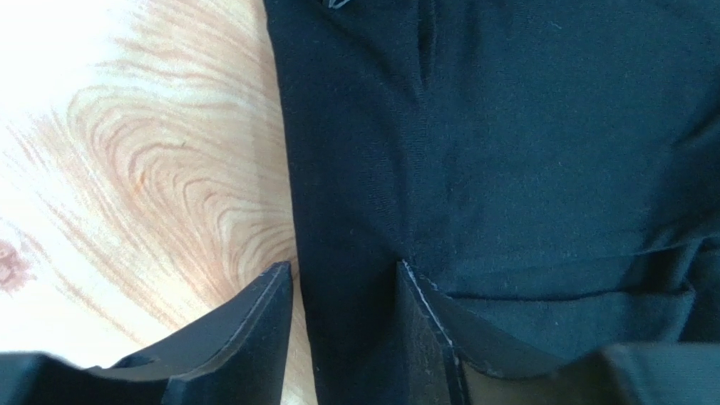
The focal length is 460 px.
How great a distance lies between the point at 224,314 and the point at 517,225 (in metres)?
0.119

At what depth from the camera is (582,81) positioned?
18.7cm

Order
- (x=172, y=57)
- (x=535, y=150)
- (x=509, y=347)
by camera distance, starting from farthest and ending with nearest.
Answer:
1. (x=535, y=150)
2. (x=172, y=57)
3. (x=509, y=347)

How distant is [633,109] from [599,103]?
0.018 m

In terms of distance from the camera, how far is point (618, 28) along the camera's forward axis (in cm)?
19.0

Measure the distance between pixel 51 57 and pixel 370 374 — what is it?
13.8 cm

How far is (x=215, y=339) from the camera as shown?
84 mm

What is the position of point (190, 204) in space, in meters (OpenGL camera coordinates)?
(-0.052, -0.001, -0.139)

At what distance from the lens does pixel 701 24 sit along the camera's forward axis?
0.649ft

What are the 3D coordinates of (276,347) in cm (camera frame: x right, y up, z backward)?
(-2.1, -3.6, -11.3)

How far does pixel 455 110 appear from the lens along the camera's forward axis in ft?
0.545

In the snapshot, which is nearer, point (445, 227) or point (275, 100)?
point (275, 100)

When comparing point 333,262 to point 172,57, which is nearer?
point 172,57

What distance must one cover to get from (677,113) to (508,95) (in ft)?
0.279

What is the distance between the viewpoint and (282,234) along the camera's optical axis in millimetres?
151

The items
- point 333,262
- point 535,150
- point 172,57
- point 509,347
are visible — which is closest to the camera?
point 509,347

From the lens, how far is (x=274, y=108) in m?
0.146

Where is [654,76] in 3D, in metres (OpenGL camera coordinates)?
(0.123, 0.052, -0.197)

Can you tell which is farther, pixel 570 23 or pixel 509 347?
pixel 570 23

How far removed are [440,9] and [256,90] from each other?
7.0 cm

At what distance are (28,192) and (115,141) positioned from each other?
0.027 meters

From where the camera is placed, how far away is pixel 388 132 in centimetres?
15.7

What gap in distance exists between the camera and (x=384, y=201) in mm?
157
